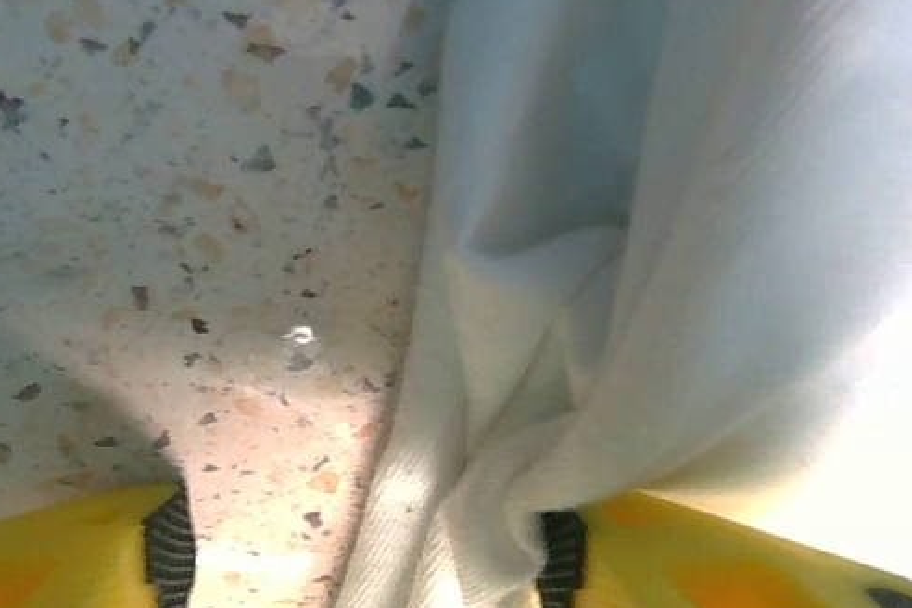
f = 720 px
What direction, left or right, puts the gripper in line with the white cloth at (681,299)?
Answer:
right
